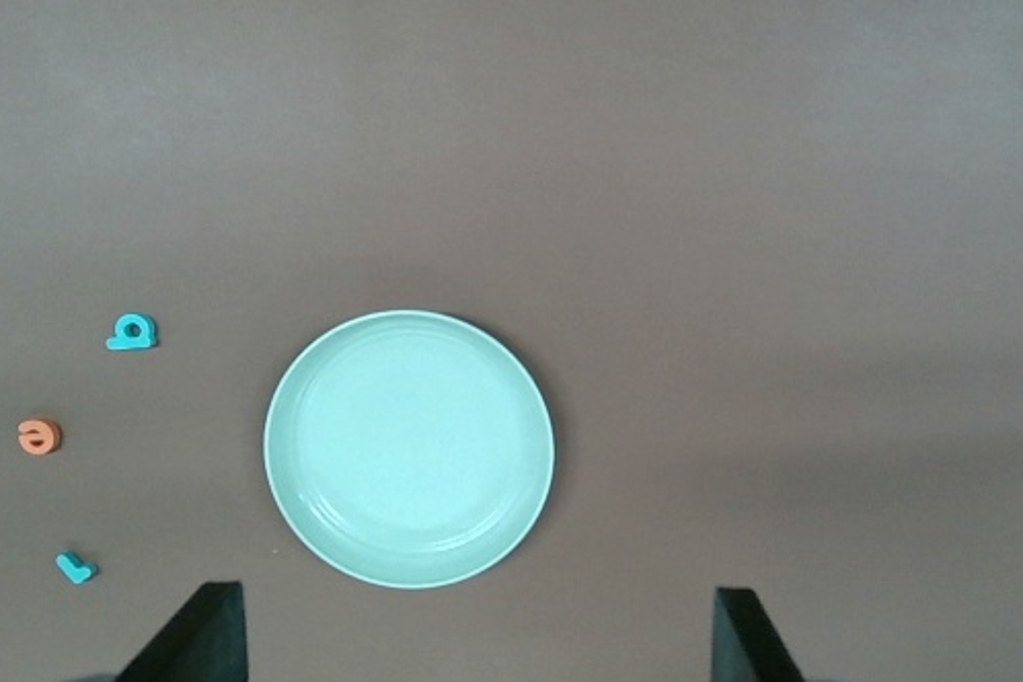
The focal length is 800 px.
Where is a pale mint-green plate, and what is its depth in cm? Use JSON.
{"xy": [407, 426], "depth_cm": 56.4}
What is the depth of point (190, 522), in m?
0.581
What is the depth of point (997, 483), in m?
0.570
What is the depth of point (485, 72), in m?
0.531
